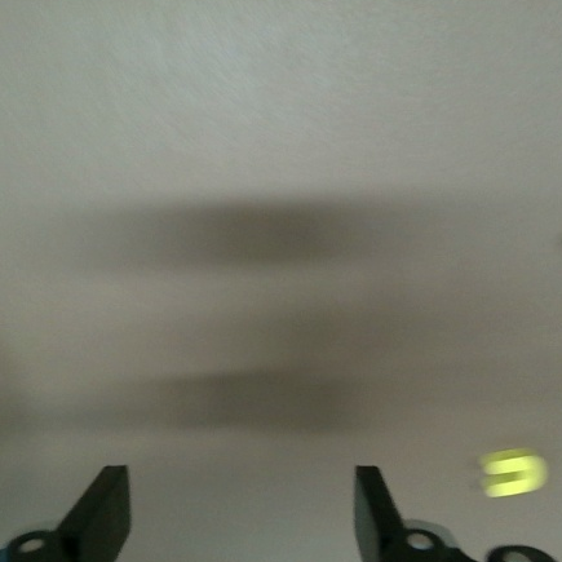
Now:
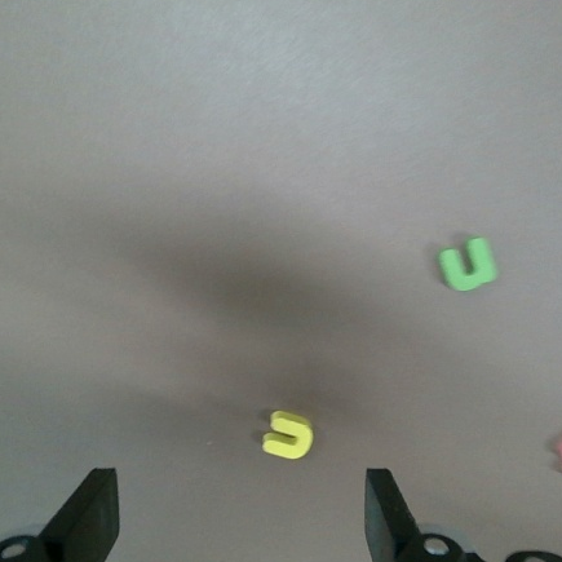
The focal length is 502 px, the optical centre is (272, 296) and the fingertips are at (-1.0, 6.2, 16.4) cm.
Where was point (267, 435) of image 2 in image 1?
[486, 480]
